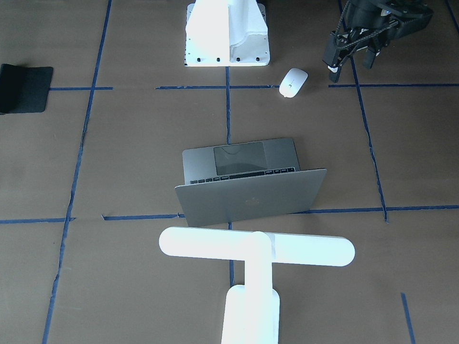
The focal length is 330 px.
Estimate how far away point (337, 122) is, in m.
0.966
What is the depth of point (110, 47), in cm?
103.7
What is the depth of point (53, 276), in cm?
75.7
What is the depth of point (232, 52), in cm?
102.5
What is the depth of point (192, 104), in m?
0.966
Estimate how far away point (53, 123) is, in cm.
92.2
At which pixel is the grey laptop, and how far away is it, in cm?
(239, 182), 65.4 cm
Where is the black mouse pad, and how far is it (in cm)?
(17, 89), 95.9 cm
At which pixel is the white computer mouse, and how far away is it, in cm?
(293, 81), 98.6 cm
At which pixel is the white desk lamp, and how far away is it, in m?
(251, 313), 0.422 m
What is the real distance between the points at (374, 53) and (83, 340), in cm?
85.2
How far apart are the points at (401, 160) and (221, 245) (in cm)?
66.6
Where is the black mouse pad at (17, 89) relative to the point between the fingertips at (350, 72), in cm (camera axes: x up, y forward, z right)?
4.0, 28.6, -88.3
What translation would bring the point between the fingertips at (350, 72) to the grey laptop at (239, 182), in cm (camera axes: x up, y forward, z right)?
-22.4, -1.9, -22.6
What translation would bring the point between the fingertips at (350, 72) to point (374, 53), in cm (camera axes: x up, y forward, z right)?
3.4, -1.7, 4.2
